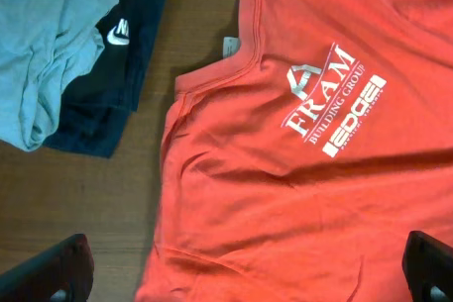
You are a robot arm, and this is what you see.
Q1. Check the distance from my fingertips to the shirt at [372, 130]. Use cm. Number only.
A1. 27.2

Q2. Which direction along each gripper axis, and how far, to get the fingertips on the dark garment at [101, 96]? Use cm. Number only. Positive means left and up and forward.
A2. (13.7, -2.6, 21.1)

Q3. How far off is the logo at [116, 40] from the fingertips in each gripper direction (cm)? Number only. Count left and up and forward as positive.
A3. (11.8, 2.4, 22.1)

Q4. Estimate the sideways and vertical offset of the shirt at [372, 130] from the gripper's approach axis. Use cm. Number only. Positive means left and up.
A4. (-12.6, -6.9)

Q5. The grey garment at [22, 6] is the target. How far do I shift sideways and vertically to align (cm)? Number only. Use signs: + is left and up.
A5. (17.2, 5.4)

